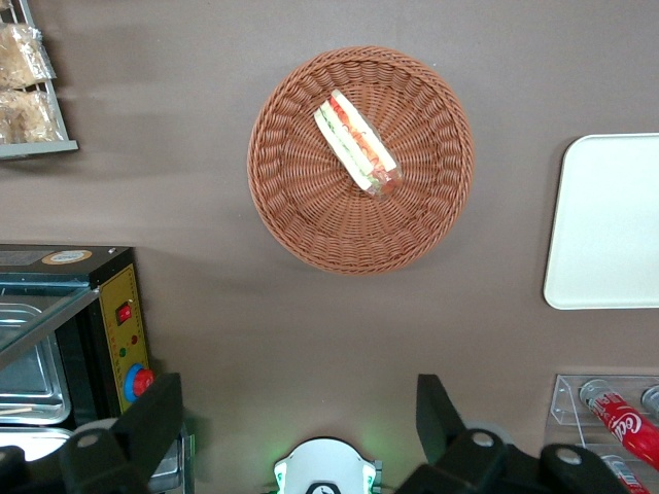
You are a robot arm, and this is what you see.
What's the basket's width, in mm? Approx. 290 mm.
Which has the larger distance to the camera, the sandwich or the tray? The tray.
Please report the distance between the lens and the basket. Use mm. Approx. 579 mm.
